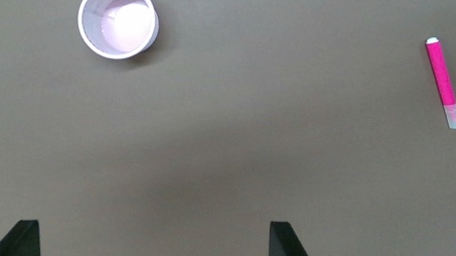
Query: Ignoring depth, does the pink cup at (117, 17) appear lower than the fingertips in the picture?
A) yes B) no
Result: B)
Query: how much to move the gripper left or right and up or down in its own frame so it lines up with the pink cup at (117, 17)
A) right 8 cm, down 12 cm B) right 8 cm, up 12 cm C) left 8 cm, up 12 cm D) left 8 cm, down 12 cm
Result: C)
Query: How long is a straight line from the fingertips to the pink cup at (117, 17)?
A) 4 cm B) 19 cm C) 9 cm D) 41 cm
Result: D)
